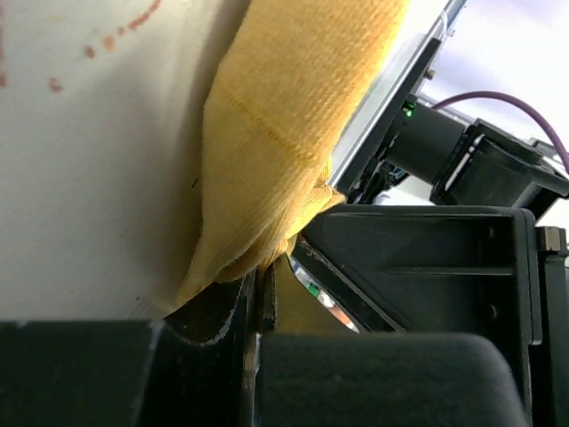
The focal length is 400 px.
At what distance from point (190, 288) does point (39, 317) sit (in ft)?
0.163

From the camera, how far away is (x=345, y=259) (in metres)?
0.147

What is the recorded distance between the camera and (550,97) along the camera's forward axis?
0.583m

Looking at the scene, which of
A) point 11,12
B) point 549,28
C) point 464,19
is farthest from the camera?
point 464,19

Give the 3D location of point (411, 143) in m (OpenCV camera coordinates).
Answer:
(0.114, -0.063, 0.359)

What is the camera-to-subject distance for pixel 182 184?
83mm

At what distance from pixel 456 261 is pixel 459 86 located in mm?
596

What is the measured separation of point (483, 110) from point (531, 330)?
2.010 ft

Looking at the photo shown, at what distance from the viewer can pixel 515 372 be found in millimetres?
143

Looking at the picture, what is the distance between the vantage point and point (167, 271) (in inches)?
3.98

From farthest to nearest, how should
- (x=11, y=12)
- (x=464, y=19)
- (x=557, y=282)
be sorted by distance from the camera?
(x=464, y=19)
(x=557, y=282)
(x=11, y=12)

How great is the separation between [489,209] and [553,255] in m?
0.030

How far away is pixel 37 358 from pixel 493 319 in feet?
0.515

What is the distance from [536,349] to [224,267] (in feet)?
0.416

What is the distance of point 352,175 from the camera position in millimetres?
325

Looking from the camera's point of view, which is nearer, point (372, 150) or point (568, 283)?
point (568, 283)

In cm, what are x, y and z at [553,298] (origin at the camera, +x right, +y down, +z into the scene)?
(10.0, 3.2, 14.9)

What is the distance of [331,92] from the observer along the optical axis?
71mm

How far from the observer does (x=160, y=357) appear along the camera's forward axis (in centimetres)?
3.6

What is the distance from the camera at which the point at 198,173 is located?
0.288ft

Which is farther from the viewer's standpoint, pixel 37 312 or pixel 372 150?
pixel 372 150

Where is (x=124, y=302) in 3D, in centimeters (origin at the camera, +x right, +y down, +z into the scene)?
(-3.5, 2.0, 8.8)

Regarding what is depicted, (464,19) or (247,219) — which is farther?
(464,19)
